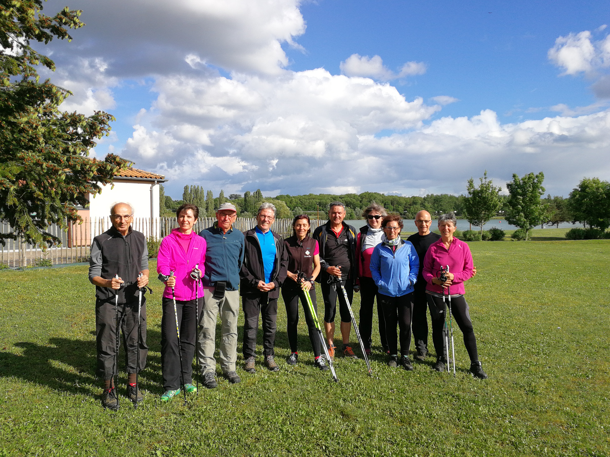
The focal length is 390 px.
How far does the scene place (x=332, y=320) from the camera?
5730 millimetres

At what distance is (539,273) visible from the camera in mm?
15577

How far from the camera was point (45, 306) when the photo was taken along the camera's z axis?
28.5 ft

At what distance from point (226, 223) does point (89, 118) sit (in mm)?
5700

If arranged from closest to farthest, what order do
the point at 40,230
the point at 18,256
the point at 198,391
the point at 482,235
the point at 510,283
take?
the point at 198,391 < the point at 40,230 < the point at 510,283 < the point at 18,256 < the point at 482,235

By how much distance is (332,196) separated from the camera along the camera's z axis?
6734 centimetres

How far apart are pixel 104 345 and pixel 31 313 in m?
5.33

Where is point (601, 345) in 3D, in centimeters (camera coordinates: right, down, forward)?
(499, 197, 664)

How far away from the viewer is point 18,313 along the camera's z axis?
806cm

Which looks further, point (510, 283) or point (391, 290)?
point (510, 283)

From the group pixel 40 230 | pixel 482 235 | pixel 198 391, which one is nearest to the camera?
pixel 198 391

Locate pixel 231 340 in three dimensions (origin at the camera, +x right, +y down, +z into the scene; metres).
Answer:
(-0.94, 1.43, 5.03)

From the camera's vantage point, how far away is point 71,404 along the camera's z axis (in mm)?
4227

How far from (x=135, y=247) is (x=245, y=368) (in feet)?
7.17

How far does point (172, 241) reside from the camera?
14.9ft

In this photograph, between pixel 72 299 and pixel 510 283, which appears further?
pixel 510 283

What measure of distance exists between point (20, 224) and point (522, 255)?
2381cm

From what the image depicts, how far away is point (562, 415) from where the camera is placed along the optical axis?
13.6 ft

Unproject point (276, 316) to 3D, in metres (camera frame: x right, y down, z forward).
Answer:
(-0.52, 1.64, 7.34)

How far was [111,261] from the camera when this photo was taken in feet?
13.8

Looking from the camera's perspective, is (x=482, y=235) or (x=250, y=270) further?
(x=482, y=235)

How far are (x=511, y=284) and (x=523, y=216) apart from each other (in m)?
35.4

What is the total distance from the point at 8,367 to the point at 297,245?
4.17 m
